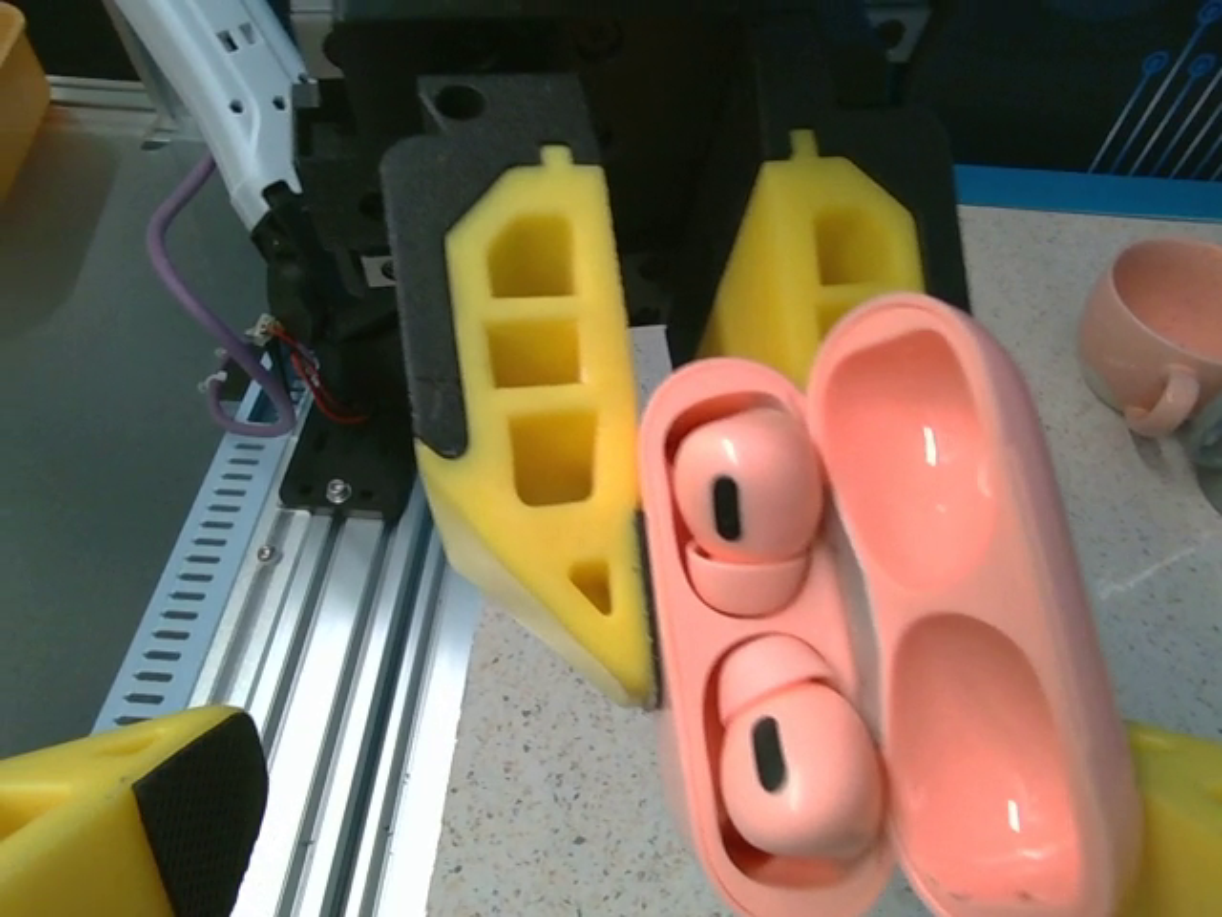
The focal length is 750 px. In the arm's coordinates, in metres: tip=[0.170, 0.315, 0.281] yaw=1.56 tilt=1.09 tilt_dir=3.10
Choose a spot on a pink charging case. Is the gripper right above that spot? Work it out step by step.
Pink charging case: pixel (762, 870)
Going straight down, the gripper lands at: (624, 743)
Offset right in the picture ≈ 0.013 m
Offset up in the picture ≈ -0.016 m
Picture right, in the arm's axes = (cos(yaw), sin(yaw)) = (cos(1.56), sin(1.56)) = (0.011, 1.000)
Picture up, in the arm's axes = (-sin(yaw), cos(yaw)) = (-1.000, 0.011)
Move = offset right * picture right + offset up * picture up = 0.013 * (0.011, 1.000) + (-0.016) * (-1.000, 0.011) = (0.016, 0.013) m
Goal = tip + move = (0.170, 0.315) + (0.016, 0.013) = (0.186, 0.328) m
Length of the move = sqrt(0.016^2 + 0.013^2) = 0.021 m
Lined up (within 0.02 m)? 0.021 >= 0.02, so no
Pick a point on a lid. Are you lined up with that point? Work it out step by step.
Lid: pixel (955, 574)
Going straight down, the gripper lands at: (624, 743)
Offset right in the picture ≈ 0.028 m
Offset up in the picture ≈ 0.005 m
Picture right, in the arm's axes = (cos(yaw), sin(yaw)) = (cos(1.56), sin(1.56)) = (0.011, 1.000)
Picture up, in the arm's axes = (-sin(yaw), cos(yaw)) = (-1.000, 0.011)
Move = offset right * picture right + offset up * picture up = 0.028 * (0.011, 1.000) + 0.005 * (-1.000, 0.011) = (-0.005, 0.028) m
Goal = tip + move = (0.170, 0.315) + (-0.005, 0.028) = (0.165, 0.343) m
Length of the move = sqrt((-0.005)^2 + 0.028^2) = 0.028 m
Lined up (within 0.02 m)? 0.028 >= 0.02, so no
